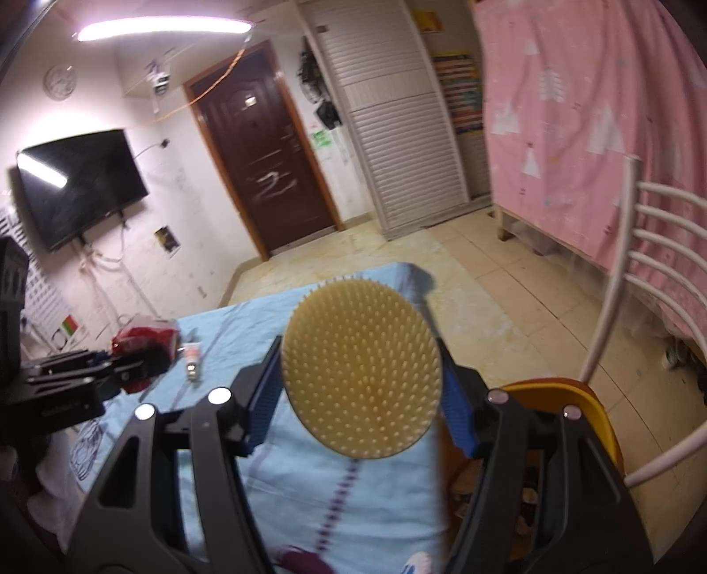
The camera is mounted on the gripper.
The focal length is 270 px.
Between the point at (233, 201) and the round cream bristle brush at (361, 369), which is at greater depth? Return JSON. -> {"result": "point at (233, 201)"}
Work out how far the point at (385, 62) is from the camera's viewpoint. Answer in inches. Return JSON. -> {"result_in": 57.0}
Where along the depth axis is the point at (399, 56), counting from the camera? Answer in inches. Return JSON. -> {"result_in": 56.3}
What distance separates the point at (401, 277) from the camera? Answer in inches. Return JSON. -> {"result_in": 12.6}
